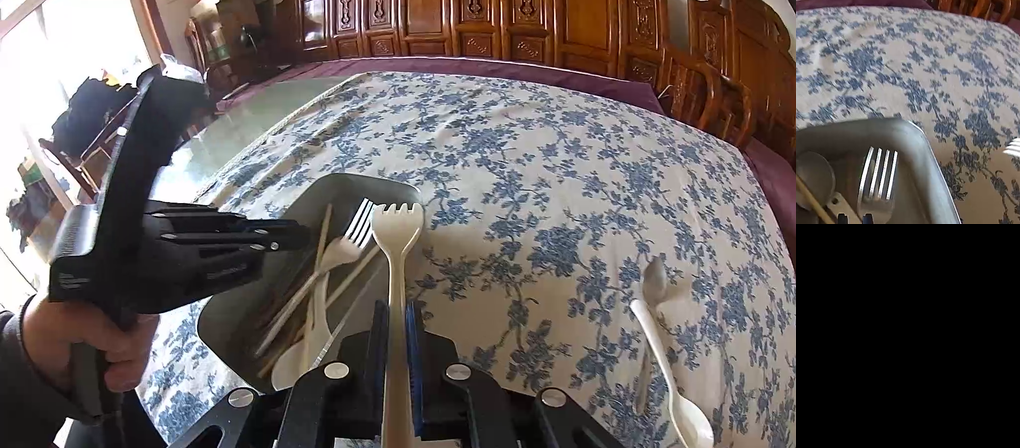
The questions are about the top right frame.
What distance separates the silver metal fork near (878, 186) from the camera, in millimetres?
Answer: about 180 mm
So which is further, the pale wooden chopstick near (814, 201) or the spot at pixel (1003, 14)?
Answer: the spot at pixel (1003, 14)
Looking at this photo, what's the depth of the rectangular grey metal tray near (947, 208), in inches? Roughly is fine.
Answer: about 6 in
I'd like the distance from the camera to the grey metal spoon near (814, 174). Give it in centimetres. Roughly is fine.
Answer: about 18 cm
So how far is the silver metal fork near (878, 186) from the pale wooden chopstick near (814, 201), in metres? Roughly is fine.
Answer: about 0.05 m
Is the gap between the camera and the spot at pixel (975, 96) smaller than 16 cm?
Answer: no
